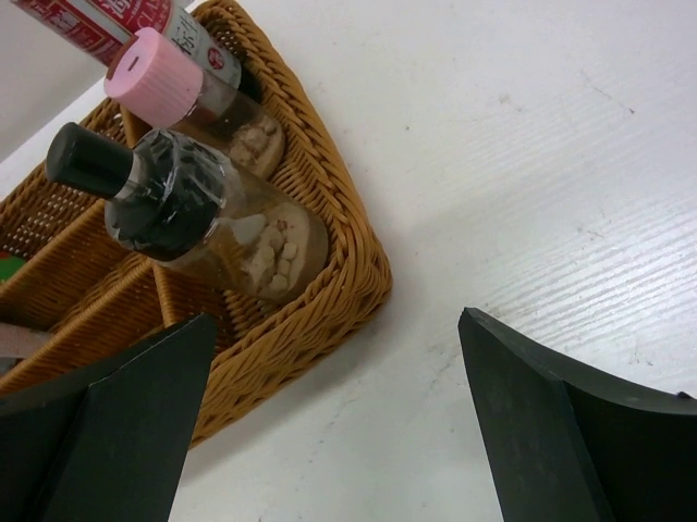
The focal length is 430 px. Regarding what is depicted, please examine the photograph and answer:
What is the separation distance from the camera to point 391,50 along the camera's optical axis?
308 millimetres

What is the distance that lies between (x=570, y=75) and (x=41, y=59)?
605 millimetres

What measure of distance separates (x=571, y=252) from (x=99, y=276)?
36.5cm

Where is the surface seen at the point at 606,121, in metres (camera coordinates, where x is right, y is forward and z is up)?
(0.133, 0.220, 0.075)

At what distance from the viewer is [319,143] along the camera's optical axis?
0.740ft

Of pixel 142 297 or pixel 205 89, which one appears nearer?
pixel 205 89

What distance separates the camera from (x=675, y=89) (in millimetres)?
209

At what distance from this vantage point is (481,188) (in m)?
0.241

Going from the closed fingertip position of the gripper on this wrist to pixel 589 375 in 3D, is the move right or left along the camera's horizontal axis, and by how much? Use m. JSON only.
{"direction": "right", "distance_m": 0.053}

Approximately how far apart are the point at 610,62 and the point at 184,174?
0.748ft

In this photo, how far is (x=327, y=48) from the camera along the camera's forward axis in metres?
0.343

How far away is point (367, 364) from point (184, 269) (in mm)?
110

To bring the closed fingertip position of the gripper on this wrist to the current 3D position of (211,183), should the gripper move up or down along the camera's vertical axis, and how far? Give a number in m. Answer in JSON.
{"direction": "up", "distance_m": 0.055}

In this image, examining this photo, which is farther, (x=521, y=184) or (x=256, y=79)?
(x=256, y=79)

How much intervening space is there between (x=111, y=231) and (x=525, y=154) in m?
0.212

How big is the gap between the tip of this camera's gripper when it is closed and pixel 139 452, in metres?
0.072

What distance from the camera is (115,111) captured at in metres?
0.361

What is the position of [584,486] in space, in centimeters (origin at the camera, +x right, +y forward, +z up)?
(3.8, 6.9, -3.6)

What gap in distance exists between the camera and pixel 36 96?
0.565 meters

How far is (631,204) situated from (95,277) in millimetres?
395

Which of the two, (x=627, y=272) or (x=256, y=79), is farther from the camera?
(x=256, y=79)

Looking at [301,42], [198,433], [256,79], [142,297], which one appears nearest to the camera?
[198,433]

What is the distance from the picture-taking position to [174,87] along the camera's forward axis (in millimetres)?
240

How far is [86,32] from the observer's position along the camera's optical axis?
9.73 inches

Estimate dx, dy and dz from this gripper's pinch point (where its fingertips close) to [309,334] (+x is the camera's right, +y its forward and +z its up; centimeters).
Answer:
(-1.5, 6.0, -1.5)

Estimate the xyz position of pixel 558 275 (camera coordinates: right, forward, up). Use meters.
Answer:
(0.101, 0.208, -0.005)

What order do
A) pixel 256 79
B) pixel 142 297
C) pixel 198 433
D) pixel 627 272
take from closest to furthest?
pixel 627 272 → pixel 198 433 → pixel 142 297 → pixel 256 79
